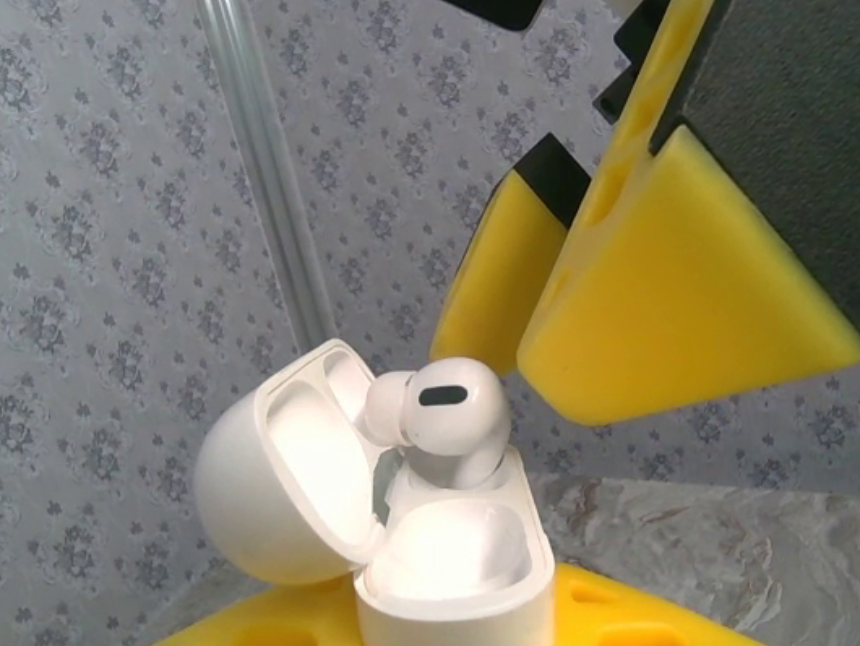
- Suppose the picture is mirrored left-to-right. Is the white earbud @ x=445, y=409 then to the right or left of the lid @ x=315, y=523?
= left
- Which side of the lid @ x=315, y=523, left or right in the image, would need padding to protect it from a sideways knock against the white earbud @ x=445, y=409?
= right
